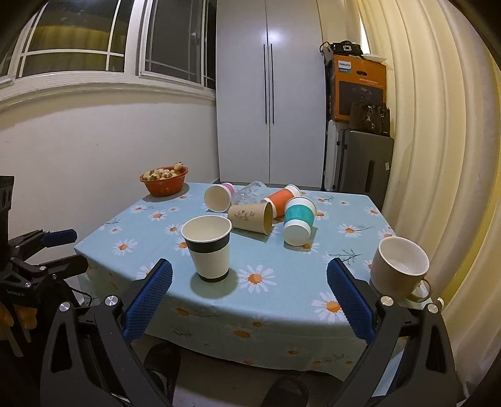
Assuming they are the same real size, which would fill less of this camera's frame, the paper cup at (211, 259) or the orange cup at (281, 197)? The orange cup.
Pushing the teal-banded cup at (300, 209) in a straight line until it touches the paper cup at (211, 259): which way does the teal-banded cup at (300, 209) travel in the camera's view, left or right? Left.
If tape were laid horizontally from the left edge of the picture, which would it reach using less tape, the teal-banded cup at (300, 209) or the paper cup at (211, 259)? The paper cup.
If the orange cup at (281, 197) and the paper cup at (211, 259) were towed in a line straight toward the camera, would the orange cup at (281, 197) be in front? No.
